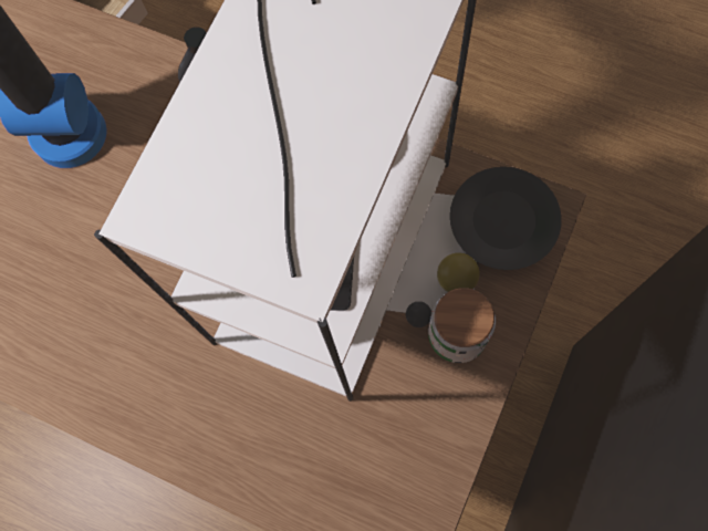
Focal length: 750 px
the plate located at [506, 218] depth (from camera) = 47.1 inches
camera range to the jar located at [461, 325] = 40.7 inches
the ball located at [457, 272] distance to camera = 43.7 inches
